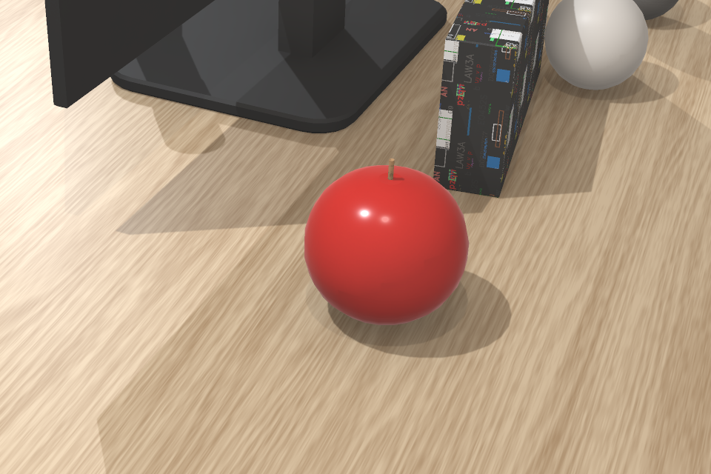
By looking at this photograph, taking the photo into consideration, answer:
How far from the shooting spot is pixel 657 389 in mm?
615

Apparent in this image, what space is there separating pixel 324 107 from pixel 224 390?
0.880 ft

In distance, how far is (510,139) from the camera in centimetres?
76.5

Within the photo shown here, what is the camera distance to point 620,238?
0.73m

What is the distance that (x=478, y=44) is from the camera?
71.1 cm

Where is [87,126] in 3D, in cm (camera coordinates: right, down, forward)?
(-16.2, -6.7, 80.8)

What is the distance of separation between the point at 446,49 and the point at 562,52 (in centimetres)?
15.9

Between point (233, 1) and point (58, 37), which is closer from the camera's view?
point (58, 37)

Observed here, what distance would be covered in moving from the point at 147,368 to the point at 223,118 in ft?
0.83

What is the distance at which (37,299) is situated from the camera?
654mm

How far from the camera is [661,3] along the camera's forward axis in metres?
0.95

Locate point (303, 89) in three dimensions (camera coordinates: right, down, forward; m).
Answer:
(-0.033, -0.093, 0.841)

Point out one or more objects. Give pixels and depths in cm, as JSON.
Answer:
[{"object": "ball", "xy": [596, 41], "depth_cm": 83.8}]

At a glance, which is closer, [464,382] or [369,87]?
[464,382]

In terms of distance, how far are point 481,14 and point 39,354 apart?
0.31 m

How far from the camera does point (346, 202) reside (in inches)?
24.21

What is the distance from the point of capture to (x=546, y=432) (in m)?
0.59

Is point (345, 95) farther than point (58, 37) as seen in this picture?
Yes
